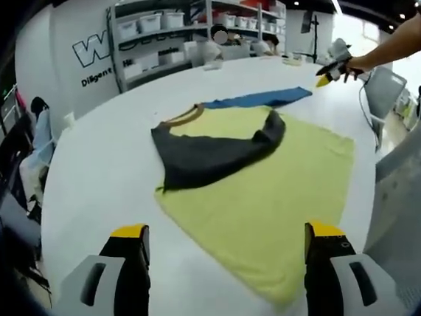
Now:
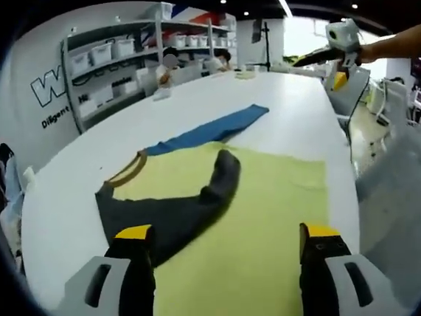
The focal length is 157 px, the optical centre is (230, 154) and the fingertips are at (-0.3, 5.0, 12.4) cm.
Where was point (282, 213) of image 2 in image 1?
[315, 165]
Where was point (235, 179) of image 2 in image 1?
[281, 134]
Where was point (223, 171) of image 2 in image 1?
[272, 125]
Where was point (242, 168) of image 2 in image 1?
[287, 129]
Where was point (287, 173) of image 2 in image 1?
[323, 139]
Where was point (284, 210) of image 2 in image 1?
[317, 166]
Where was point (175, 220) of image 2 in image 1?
[230, 152]
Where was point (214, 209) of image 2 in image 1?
[263, 148]
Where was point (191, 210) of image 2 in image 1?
[244, 147]
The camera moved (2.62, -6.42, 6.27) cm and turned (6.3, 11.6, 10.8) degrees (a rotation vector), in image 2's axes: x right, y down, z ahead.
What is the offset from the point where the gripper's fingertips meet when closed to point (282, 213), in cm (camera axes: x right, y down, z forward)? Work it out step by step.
In image 1: (315, 165)
Lens distortion: too large to triangulate
Depth ≈ 21.3 cm
Right of the camera ≈ 7.6 cm
Down from the camera ≈ 8.7 cm
Offset = (right, down, depth) - fingertips = (7.6, 8.7, 21.3) - (-0.3, 5.0, 12.4) = (7.9, 3.7, 8.9) cm
If I closed now, would that point be between the fingertips? no
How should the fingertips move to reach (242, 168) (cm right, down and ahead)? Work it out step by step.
In image 1: (287, 129)
Lens distortion: too large to triangulate
Depth ≈ 30.1 cm
Right of the camera = (x - centre x) × depth / focal length = (242 - 230) × 30.1 / 157 = 2.3 cm
Down from the camera = (y - centre y) × depth / focal length = (168 - 154) × 30.1 / 157 = 2.7 cm
Offset = (right, down, depth) - fingertips = (2.3, 2.7, 30.1) - (-0.3, 5.0, 12.4) = (2.6, -2.3, 17.7) cm
If I closed now, would that point be between the fingertips? no
